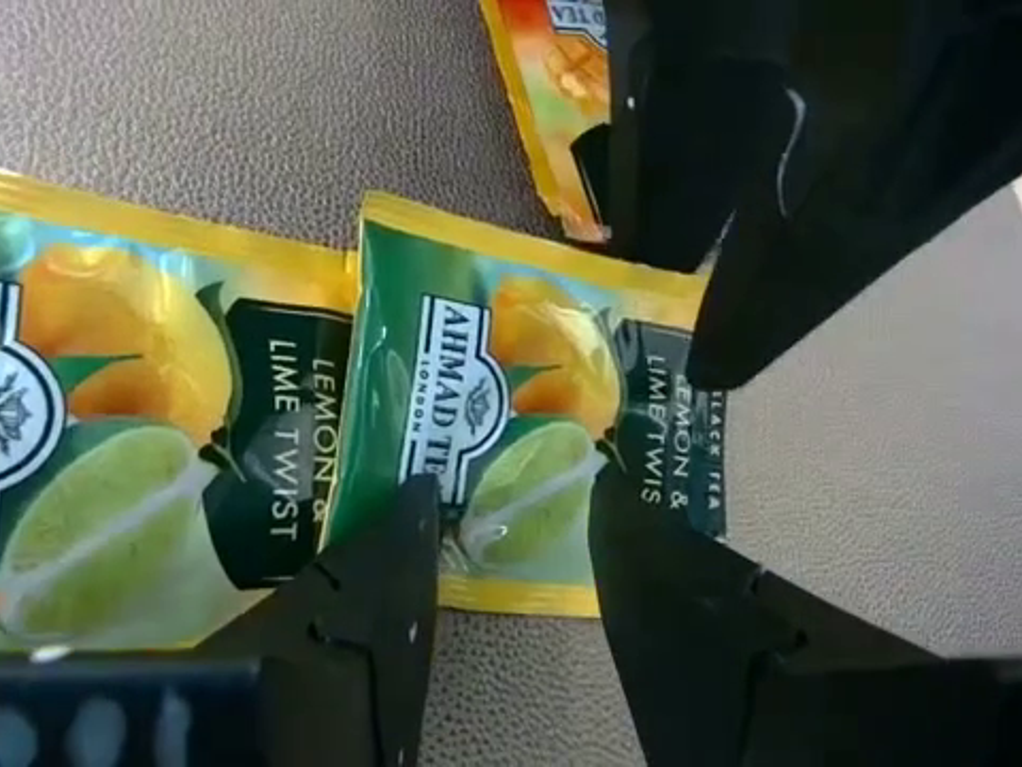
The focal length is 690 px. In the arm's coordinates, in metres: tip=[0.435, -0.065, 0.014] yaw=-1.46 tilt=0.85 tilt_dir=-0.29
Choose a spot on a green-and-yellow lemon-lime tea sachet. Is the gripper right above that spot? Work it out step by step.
Green-and-yellow lemon-lime tea sachet: at (514, 405)
Going straight down, the gripper lands at: (518, 509)
Gap right in the picture ≈ -0.003 m
Gap up in the picture ≈ 0.014 m
Picture right, in the arm's axes = (cos(yaw), sin(yaw)) = (cos(-1.46), sin(-1.46)) = (0.111, -0.994)
Picture up, in the arm's axes = (-sin(yaw), cos(yaw)) = (0.994, 0.111)
Move = gap right * picture right + gap up * picture up = -0.003 * (0.111, -0.994) + 0.014 * (0.994, 0.111) = (0.014, 0.005) m
Goal = tip + move = (0.435, -0.065) + (0.014, 0.005) = (0.449, -0.060) m
Distance to move = sqrt(0.014^2 + 0.005^2) = 0.015 m
Lined up (within 0.02 m)? 0.015 < 0.02, so yes
